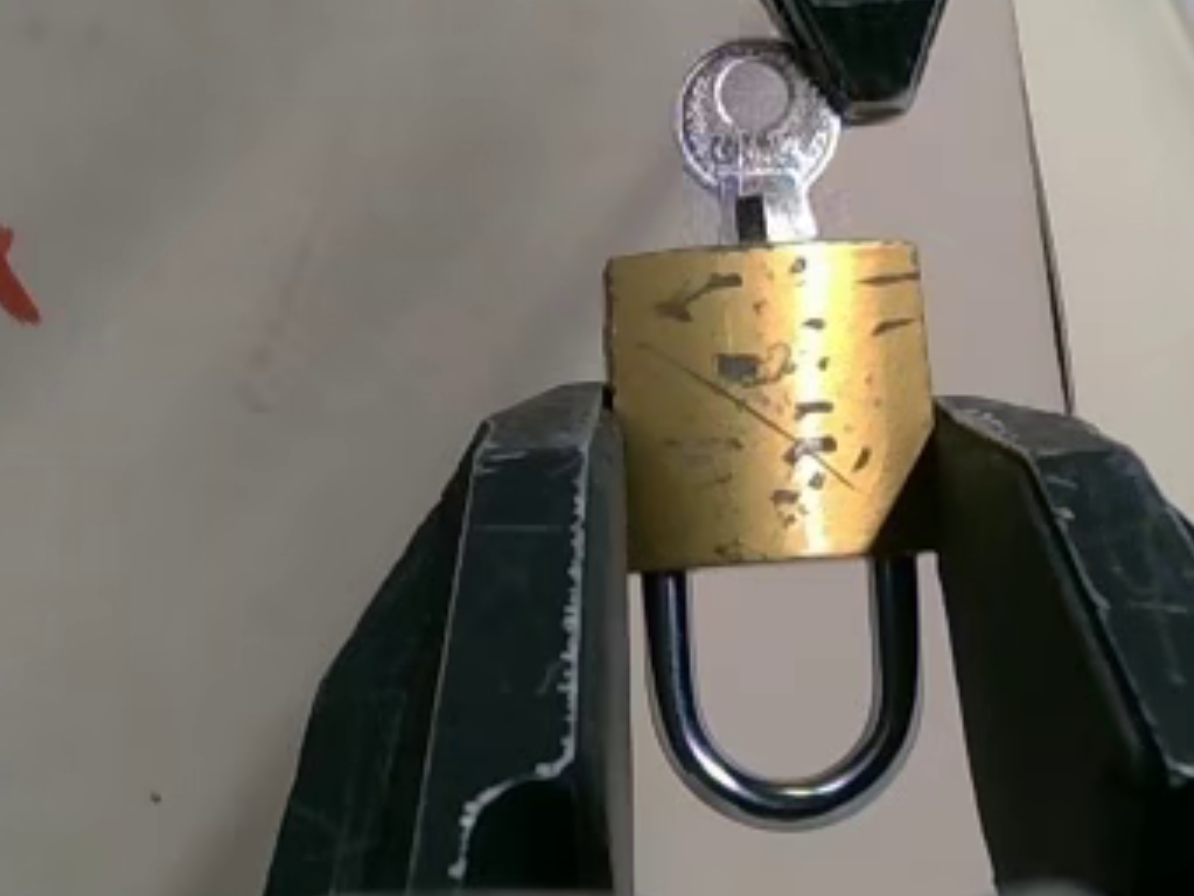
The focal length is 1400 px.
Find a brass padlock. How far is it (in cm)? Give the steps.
Position in the image: (768, 407)
Edge pixels: (757, 242), (785, 563)
Size in pixels = √((785 − 757)² + (563 − 242)²) = 322 px
Real size ≈ 2.4 cm
Depth = focal length × real size / size in pixels = 1400 × 2.4 / 322 = 10.4 cm
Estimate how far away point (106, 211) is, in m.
0.181
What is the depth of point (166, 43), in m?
0.195
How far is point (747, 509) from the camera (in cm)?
10.0
